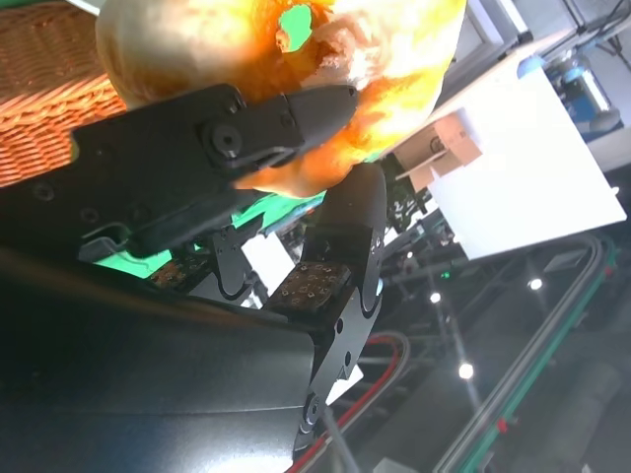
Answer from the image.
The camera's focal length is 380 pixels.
Estimate the distance between the camera and point (506, 233).
[A] 20.5 meters
[B] 5.4 meters
[C] 2.7 meters
[D] 10.5 meters
=> [C]
Check whether the distance from the camera to point (488, 209) is below 1 meter.
[A] Yes
[B] No
=> [B]
Compare the depth of point (526, 392) and point (496, 227); which is closer to the camera?
[A] point (496, 227)
[B] point (526, 392)
=> [A]
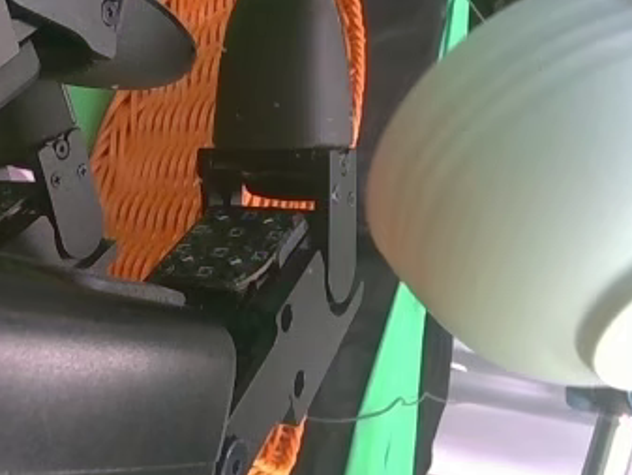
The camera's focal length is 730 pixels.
Estimate the distance between the camera and point (514, 337).
[A] 0.3 meters
[B] 0.2 meters
=> [A]
Check whether the distance from the camera to the bowl at (576, 199) is below 0.1 meters.
[A] Yes
[B] No
=> [B]
Compare the depth of point (387, 158) and point (409, 342); which is closer to the camera?
[A] point (409, 342)
[B] point (387, 158)
=> [B]
